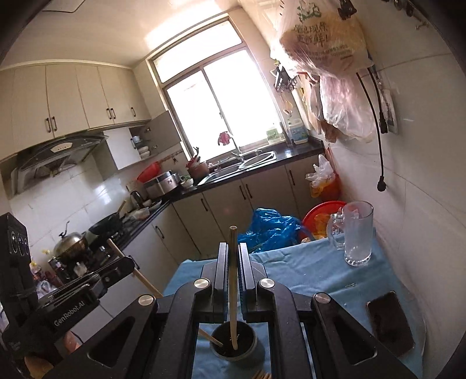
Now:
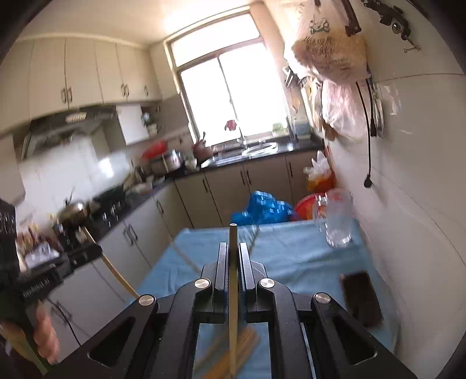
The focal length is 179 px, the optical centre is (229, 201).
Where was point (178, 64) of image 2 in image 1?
[163, 81]
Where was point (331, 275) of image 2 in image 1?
[355, 303]
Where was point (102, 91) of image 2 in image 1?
[87, 116]
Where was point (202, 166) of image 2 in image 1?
[199, 184]
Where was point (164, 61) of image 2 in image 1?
[149, 80]
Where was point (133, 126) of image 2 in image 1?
[123, 149]
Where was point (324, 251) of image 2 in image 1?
[344, 274]
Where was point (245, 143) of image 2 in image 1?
[240, 155]
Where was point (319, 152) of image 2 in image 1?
[320, 155]
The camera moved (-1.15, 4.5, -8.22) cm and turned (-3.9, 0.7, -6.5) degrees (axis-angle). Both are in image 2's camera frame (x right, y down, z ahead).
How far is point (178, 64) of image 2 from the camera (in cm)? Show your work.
Same point in image 1: (163, 81)
Lens distortion: too large to triangulate
Depth ≈ 172.9 cm
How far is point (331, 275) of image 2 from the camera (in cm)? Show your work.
Same point in image 1: (355, 303)
Lens distortion: too large to triangulate
Depth ≈ 37.3 cm
